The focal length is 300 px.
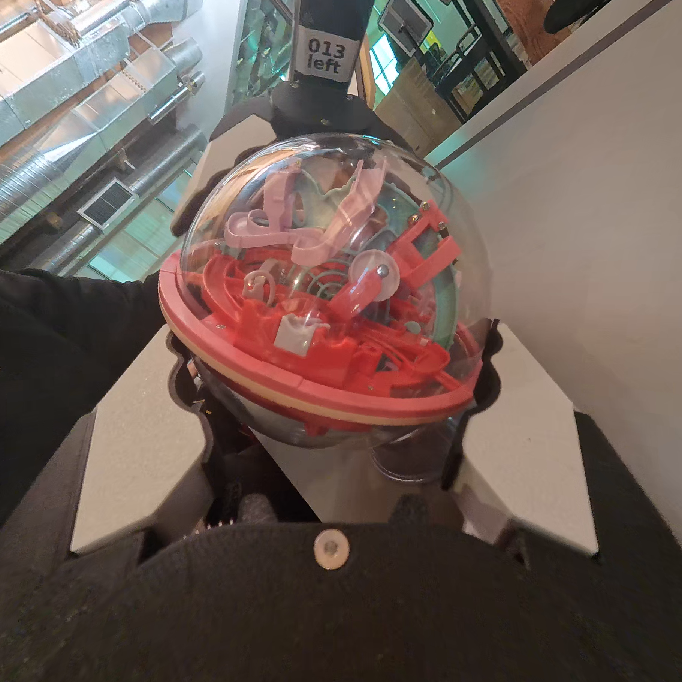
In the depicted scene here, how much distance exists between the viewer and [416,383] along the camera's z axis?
98 millimetres

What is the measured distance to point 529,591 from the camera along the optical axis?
46mm

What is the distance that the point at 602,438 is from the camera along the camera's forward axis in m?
0.075

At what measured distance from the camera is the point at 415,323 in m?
0.102

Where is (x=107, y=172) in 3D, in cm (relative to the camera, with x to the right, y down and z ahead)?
(-337.0, -244.6, 428.3)

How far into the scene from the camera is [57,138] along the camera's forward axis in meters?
2.778

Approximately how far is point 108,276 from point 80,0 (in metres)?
3.485

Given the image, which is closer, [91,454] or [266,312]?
[91,454]

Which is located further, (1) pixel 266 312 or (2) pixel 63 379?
(2) pixel 63 379

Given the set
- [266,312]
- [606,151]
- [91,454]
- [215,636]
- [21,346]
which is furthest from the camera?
[21,346]

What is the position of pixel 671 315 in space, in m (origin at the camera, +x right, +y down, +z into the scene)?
(0.139, -0.011, 0.129)

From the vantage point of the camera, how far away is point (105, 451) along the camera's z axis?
6.8 centimetres

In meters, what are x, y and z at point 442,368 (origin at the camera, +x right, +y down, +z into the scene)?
(0.034, 0.009, 0.102)

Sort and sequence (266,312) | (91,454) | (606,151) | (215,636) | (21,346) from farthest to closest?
1. (21,346)
2. (606,151)
3. (266,312)
4. (91,454)
5. (215,636)

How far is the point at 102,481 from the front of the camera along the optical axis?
0.062 meters

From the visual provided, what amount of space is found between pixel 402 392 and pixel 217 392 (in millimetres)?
68

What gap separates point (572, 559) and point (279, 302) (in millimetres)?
90

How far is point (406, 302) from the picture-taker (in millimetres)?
103

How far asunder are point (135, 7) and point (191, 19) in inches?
39.53

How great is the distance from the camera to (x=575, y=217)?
0.693 ft

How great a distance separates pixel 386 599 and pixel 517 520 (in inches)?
1.20

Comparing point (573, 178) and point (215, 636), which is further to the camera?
point (573, 178)

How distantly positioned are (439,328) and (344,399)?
0.142ft
